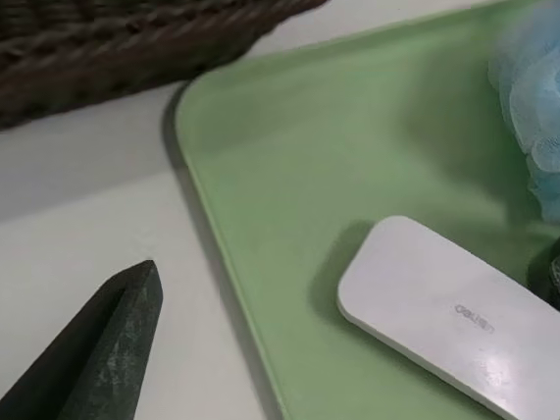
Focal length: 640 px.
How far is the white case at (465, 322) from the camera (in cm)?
33.0
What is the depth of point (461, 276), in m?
0.318
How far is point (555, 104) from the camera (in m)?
0.289
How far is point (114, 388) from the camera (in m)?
0.094
